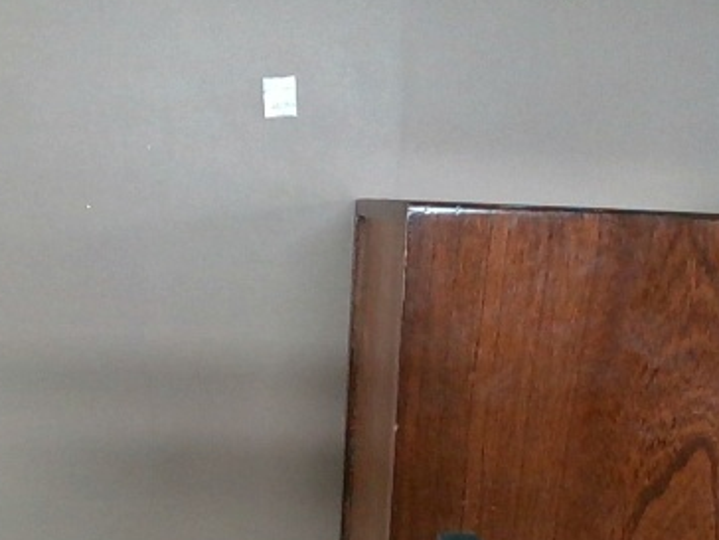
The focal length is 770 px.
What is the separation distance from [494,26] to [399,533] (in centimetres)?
37.8

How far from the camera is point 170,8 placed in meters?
0.551

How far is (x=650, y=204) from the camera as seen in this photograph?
0.617 m

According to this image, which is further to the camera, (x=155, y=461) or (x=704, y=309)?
(x=155, y=461)

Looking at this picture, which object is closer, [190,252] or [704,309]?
[704,309]

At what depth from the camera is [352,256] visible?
1.925 feet

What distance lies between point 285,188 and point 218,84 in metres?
0.092

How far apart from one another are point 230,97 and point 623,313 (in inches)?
12.51

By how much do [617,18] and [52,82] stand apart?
0.425 m

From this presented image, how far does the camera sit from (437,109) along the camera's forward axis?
23.12 inches

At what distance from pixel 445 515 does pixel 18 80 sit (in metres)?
0.422

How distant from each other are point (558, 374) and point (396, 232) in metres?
0.108

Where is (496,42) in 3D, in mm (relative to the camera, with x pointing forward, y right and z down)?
(589, 101, -170)

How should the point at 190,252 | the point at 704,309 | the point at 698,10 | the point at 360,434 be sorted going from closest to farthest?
the point at 704,309
the point at 360,434
the point at 190,252
the point at 698,10

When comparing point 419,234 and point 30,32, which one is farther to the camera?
point 30,32

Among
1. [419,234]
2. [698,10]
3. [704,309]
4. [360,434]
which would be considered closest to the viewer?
[419,234]

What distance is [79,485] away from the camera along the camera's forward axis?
0.573m

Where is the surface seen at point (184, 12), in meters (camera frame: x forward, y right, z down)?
(0.553, -0.129, -0.190)

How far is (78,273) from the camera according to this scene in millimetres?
558

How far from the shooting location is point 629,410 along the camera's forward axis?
40.3 centimetres

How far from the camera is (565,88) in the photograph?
0.599m

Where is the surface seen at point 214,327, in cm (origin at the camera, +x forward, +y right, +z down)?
(57.6, -11.1, 4.4)

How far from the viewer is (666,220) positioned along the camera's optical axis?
1.302ft
